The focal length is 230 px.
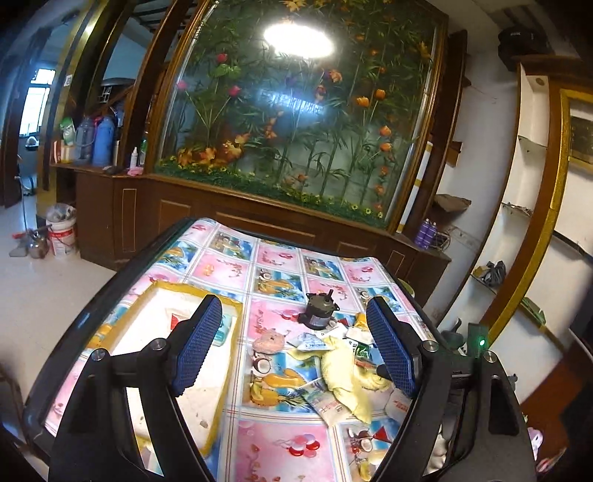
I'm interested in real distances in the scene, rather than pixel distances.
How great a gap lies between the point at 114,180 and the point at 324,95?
1489 mm

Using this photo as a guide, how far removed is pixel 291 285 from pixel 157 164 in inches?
53.08

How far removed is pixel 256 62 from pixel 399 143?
3.791 ft

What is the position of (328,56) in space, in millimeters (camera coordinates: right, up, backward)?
(234, 1250, -1146)

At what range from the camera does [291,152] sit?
56.36 inches

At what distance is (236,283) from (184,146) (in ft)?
4.04

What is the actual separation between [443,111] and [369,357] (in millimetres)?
1972

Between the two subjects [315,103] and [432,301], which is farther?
[432,301]

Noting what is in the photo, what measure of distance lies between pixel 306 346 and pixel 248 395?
129 millimetres

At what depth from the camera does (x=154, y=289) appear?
393 mm

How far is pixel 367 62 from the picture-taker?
3.871ft

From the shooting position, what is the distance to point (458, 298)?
4.107ft

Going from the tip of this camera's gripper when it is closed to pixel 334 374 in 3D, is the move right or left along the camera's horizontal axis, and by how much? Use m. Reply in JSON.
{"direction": "right", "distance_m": 0.065}

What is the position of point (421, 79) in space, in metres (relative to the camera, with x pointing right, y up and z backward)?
(0.999, 1.266, -1.233)

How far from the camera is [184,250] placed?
568mm

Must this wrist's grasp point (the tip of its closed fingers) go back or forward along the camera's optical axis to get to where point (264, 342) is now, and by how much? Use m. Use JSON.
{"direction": "forward", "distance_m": 0.239}

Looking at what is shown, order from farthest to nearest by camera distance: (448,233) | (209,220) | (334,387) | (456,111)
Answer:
(448,233) > (456,111) > (209,220) > (334,387)

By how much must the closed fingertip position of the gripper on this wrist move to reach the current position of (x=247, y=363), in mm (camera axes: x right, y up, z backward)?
(-78, -169, -210)

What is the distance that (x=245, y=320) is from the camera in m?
0.44

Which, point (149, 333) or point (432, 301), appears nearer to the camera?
point (149, 333)

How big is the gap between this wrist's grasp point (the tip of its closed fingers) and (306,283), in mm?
519

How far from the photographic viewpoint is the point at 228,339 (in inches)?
14.66

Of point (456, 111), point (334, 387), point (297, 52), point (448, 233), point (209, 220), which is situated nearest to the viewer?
point (334, 387)

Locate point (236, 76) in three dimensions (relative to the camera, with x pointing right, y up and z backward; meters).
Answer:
(-0.367, 1.060, -1.147)

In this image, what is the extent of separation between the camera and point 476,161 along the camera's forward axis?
1.42 m

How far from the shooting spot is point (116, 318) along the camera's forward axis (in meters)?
0.30

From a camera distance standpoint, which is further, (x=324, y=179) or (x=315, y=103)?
(x=324, y=179)
